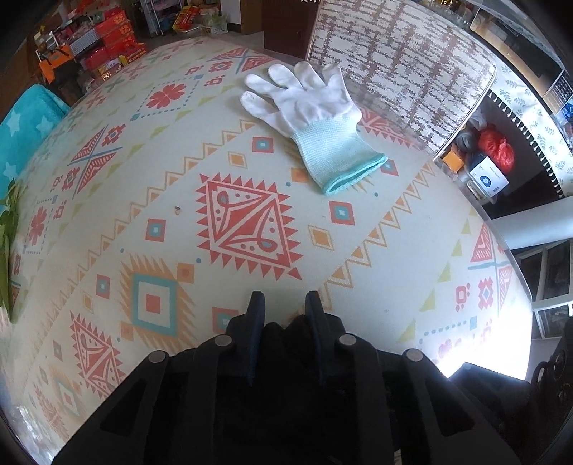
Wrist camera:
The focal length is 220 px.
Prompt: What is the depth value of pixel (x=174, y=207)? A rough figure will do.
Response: 16 centimetres, roughly.

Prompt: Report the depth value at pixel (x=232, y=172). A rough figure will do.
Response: Roughly 17 centimetres from the viewpoint.

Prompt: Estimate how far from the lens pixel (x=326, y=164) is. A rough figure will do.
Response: It's about 17 centimetres away.

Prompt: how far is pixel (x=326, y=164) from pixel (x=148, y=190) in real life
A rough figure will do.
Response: Around 15 centimetres.

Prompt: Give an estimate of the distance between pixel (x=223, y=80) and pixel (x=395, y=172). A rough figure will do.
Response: My estimate is 22 centimetres.

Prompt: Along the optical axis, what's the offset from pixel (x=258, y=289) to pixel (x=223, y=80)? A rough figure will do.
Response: Pixel (x=223, y=80) is farther by 7 centimetres.

